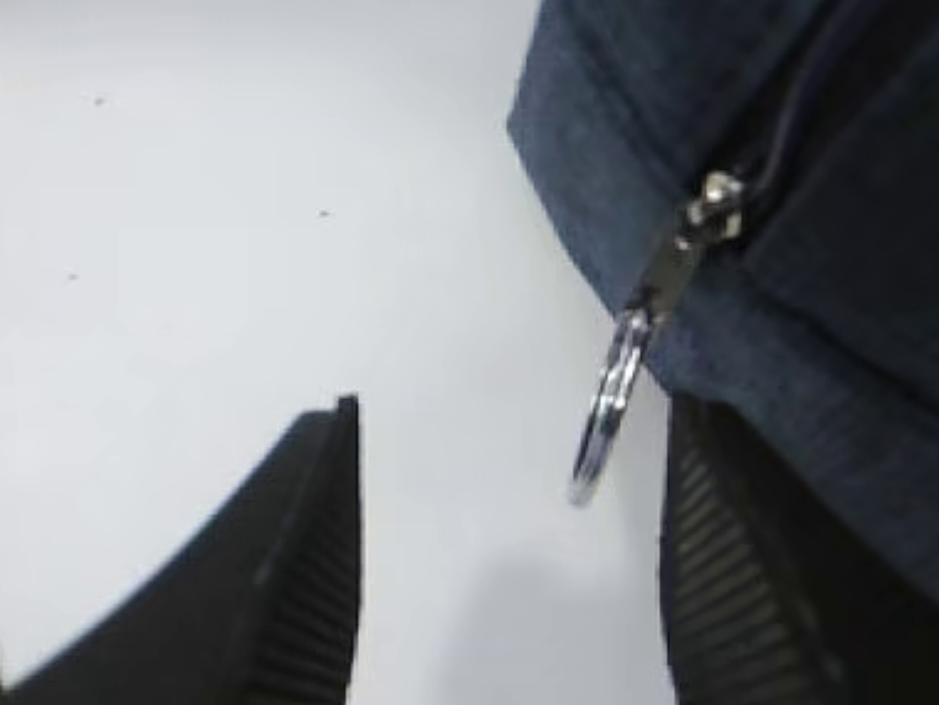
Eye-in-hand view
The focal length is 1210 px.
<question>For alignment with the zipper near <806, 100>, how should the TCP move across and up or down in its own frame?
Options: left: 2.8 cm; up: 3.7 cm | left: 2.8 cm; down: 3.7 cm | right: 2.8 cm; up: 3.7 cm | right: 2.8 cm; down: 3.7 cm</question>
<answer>right: 2.8 cm; up: 3.7 cm</answer>
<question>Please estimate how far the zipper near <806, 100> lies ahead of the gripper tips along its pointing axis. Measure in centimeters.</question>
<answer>0.6 cm</answer>
